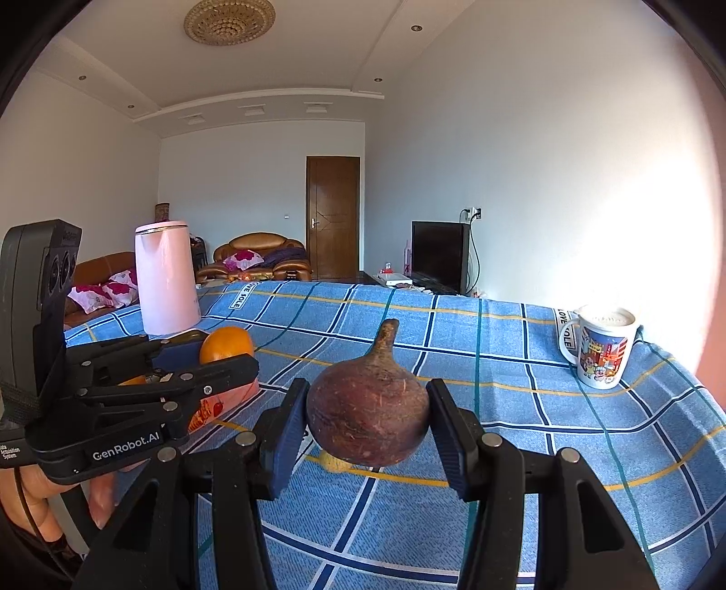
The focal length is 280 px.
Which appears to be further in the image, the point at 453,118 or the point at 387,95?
the point at 387,95

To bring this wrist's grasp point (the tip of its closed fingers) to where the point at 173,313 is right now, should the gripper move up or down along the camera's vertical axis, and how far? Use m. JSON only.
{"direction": "up", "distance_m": 0.035}

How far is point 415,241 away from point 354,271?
2.630 metres

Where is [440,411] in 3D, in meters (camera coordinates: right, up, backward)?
(0.026, -0.035, -0.092)

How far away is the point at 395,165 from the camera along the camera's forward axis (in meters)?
2.918

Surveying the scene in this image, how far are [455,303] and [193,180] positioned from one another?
15.522ft

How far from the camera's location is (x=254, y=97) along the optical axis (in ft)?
8.880

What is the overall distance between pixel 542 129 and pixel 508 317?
4.034ft

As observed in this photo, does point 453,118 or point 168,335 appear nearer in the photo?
point 168,335

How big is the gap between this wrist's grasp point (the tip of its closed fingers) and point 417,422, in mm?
40

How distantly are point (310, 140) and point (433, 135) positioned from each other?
2.702 meters

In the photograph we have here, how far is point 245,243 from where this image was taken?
12.057 feet

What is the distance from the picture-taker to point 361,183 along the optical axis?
14.231 feet

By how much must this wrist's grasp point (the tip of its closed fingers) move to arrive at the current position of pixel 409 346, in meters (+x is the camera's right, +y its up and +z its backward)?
(0.064, -0.015, -0.283)

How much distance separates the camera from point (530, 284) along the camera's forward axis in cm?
125.9

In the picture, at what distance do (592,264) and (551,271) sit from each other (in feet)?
0.813

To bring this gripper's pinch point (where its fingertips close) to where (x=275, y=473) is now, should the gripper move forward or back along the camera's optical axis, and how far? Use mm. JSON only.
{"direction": "back", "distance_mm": 64}

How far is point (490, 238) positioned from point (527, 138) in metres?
0.670

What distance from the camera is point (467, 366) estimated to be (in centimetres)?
35.7

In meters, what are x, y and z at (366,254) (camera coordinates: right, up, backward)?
(-0.002, 0.952, -4.541)

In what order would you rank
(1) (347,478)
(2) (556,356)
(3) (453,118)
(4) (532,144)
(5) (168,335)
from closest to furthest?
1. (1) (347,478)
2. (2) (556,356)
3. (5) (168,335)
4. (4) (532,144)
5. (3) (453,118)

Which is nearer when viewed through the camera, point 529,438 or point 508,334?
point 529,438

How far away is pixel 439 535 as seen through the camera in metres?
0.134

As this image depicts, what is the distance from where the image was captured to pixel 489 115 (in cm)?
128.7

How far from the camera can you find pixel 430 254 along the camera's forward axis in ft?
6.493

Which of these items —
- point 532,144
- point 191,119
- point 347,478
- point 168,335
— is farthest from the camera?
point 191,119

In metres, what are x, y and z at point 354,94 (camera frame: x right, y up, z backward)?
(-0.169, 2.972, -2.938)
